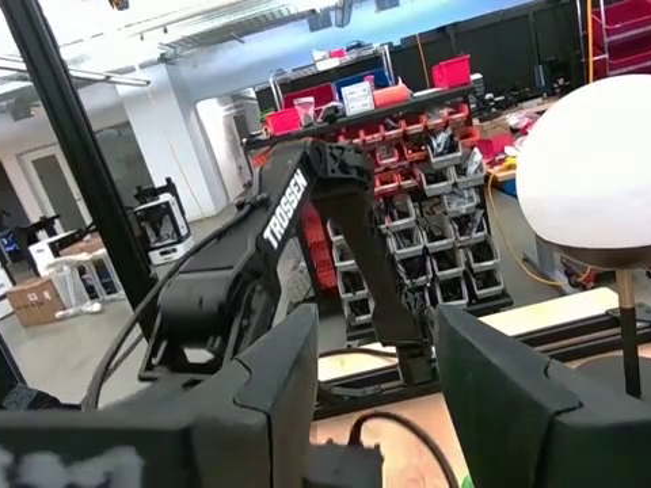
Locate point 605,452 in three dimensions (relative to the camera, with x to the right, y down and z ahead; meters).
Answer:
(0.031, 0.023, 0.047)

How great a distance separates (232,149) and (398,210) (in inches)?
152.90

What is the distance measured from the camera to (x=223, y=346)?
0.911 feet

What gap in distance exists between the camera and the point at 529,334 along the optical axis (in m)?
0.713

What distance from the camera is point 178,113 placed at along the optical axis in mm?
5484

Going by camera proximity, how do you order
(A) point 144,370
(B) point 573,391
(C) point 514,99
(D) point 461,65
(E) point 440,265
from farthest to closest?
(C) point 514,99
(E) point 440,265
(D) point 461,65
(A) point 144,370
(B) point 573,391

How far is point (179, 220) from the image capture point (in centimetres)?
542.9

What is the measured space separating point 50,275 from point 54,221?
0.968 meters

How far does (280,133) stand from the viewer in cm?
251.3

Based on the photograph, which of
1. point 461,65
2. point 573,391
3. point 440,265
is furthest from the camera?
point 440,265

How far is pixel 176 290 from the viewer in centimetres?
30.1

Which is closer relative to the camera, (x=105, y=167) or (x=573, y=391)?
(x=573, y=391)

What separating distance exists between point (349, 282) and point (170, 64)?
4288 mm

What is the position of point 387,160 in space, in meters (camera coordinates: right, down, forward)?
(0.310, -0.417, 2.194)

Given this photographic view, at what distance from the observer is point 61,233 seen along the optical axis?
198.16 inches

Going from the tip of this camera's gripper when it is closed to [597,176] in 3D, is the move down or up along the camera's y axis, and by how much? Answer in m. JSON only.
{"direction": "up", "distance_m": 0.082}

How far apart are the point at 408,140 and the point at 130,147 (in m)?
4.468

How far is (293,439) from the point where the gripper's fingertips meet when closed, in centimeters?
4.2

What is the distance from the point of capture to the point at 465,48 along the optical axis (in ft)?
14.540

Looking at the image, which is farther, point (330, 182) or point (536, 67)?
point (536, 67)

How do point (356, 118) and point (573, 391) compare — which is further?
point (356, 118)

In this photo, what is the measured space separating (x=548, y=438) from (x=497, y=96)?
4.886 meters

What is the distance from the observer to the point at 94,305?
4.338 meters

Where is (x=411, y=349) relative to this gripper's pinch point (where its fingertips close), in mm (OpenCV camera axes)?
(119, 140, 554)

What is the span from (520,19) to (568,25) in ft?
1.556

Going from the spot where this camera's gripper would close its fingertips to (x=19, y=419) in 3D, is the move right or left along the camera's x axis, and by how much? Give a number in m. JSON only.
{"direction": "left", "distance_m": 0.037}

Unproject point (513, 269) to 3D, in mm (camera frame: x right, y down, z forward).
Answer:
(1213, 162, 2803)
